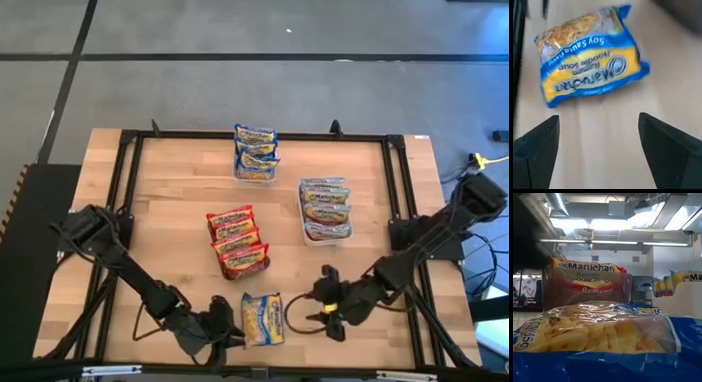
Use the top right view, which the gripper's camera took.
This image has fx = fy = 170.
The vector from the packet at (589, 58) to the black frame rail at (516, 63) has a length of 0.147 metres.
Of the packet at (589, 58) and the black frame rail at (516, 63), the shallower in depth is the packet.
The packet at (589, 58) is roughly 0.114 metres across.
